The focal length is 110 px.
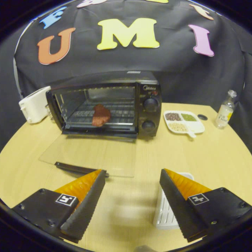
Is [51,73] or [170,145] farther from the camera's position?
[51,73]

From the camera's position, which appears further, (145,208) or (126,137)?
(126,137)

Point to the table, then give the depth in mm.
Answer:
(214, 164), 239 mm

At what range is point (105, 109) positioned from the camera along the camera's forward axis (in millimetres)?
394

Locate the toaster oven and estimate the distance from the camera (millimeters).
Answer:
(147, 105), 270 millimeters

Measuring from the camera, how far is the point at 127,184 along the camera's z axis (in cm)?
22.2

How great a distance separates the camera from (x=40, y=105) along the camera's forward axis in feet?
1.59

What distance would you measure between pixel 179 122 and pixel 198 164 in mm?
207

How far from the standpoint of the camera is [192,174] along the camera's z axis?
22.6 centimetres

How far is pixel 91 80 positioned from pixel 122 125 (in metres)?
0.19

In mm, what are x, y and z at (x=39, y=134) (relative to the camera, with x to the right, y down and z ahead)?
(-393, 38, 396)

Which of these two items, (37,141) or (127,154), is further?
(37,141)

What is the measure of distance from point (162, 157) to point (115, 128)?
0.572ft

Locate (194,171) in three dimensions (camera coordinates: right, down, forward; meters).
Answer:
(0.179, 0.138, 0.234)

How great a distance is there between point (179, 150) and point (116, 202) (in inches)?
9.67

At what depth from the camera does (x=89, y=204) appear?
0.242ft

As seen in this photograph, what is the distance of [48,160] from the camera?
0.889 feet

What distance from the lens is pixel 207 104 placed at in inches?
25.82

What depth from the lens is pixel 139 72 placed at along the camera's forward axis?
397mm
